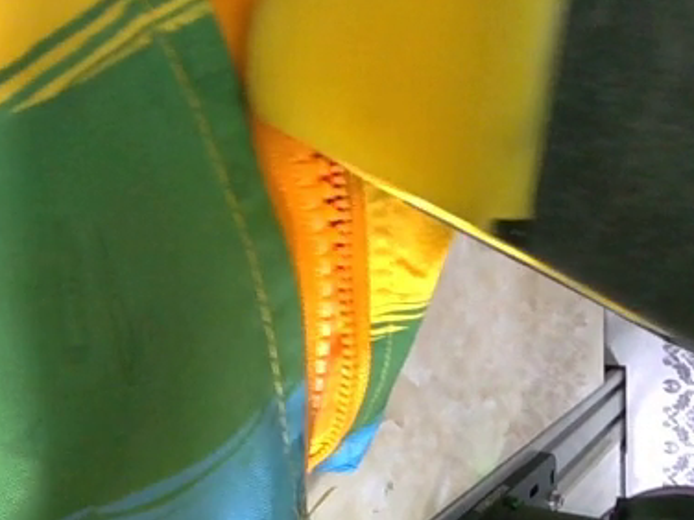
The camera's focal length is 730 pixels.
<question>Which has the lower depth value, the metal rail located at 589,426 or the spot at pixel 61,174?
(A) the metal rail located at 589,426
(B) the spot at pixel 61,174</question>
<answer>(B) the spot at pixel 61,174</answer>
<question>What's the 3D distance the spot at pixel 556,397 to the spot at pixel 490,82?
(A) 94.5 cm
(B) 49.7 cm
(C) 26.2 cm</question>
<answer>(B) 49.7 cm</answer>
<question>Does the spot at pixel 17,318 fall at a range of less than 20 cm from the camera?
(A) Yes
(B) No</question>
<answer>(A) Yes</answer>
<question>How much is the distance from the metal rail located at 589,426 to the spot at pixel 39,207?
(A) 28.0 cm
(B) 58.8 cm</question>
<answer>(B) 58.8 cm</answer>
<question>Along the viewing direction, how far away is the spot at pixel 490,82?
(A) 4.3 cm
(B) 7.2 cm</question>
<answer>(B) 7.2 cm</answer>
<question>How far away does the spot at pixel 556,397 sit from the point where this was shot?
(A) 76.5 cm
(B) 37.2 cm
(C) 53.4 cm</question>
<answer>(C) 53.4 cm</answer>
